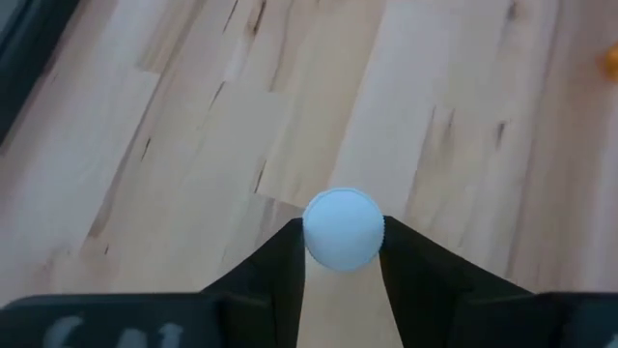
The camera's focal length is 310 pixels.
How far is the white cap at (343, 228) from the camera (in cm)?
9.7
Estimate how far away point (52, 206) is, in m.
0.198
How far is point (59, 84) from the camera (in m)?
0.223
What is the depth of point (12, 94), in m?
0.216
